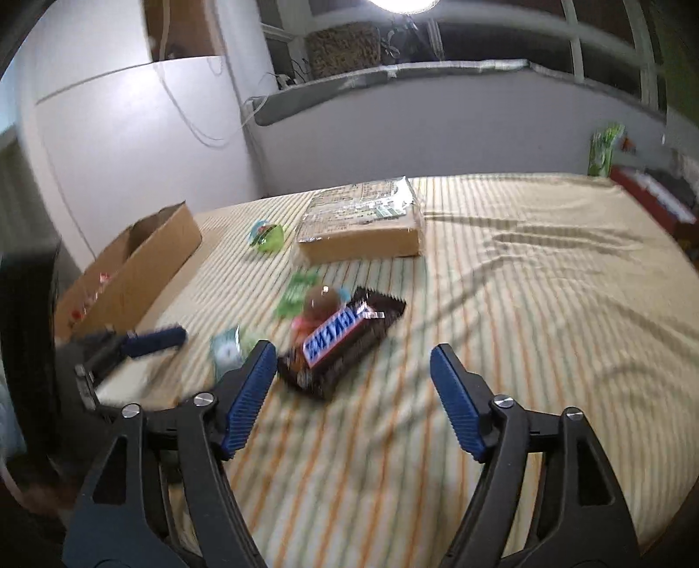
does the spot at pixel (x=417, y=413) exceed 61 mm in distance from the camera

yes

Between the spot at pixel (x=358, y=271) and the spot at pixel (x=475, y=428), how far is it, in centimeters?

~16.3 cm

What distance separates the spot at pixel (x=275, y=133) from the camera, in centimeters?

~70.9 cm

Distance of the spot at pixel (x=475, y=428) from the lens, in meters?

~0.065 m

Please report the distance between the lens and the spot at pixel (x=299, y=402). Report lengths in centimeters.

~13.6 cm

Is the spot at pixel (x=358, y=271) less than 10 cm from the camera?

no

